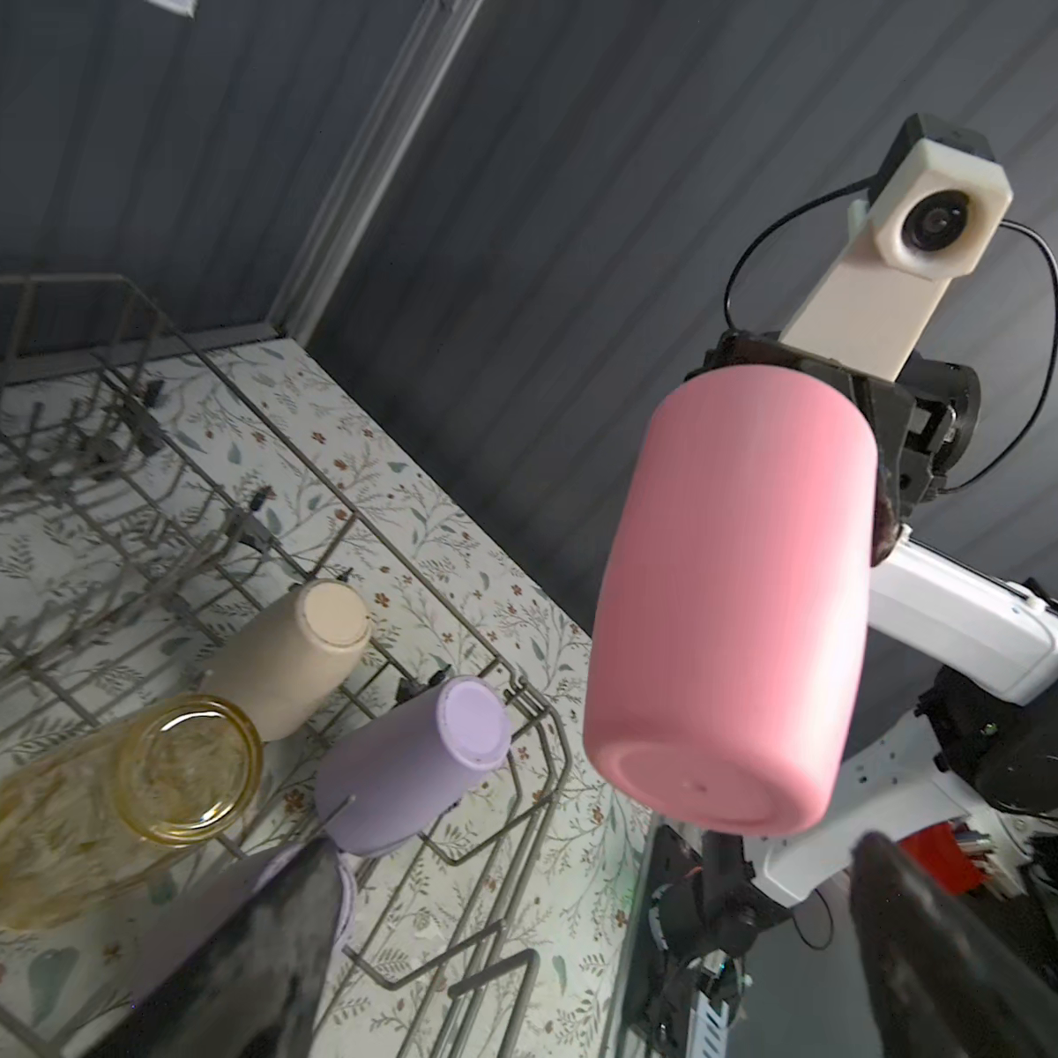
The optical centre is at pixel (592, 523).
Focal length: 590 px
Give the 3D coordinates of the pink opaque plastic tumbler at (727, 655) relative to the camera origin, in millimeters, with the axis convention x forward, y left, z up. 130, -29, -26
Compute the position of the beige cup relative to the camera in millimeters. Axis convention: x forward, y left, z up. 372, 187, -70
